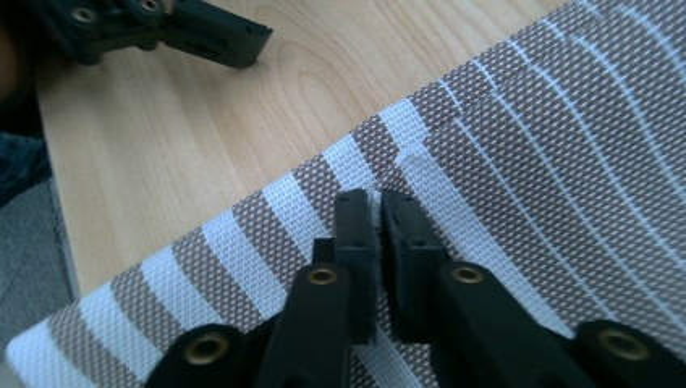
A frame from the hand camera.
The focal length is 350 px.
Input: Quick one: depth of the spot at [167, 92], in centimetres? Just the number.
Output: 17.2
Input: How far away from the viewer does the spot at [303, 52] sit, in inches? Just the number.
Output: 6.5
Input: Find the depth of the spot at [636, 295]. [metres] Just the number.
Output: 0.093
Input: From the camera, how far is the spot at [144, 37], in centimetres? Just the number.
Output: 13.2
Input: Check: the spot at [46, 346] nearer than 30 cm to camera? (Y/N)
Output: Y.
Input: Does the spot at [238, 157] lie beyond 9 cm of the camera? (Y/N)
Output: Y.
